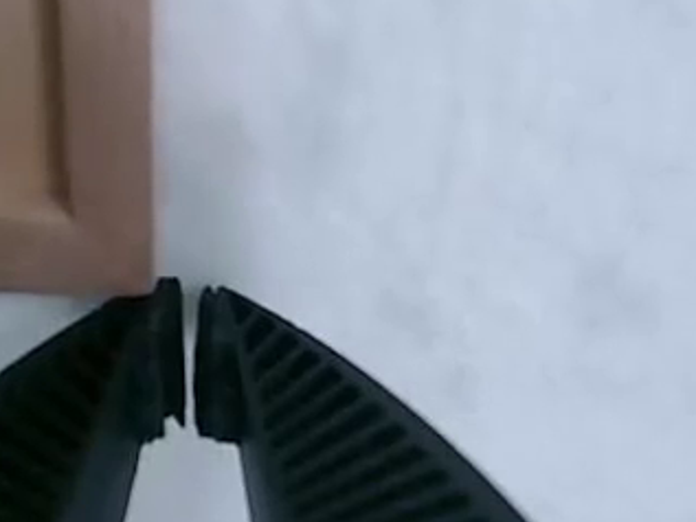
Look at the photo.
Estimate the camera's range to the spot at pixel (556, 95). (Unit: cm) Close to 11.7cm.
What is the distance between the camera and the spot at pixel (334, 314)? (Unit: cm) Somewhere near 12.8cm.
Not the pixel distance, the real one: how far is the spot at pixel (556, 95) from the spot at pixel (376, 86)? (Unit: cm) They're about 2.1cm apart.
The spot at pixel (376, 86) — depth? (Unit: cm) Maybe 11.4cm.
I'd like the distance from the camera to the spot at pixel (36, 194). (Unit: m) About 0.112m from the camera.
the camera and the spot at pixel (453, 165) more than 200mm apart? Nope.
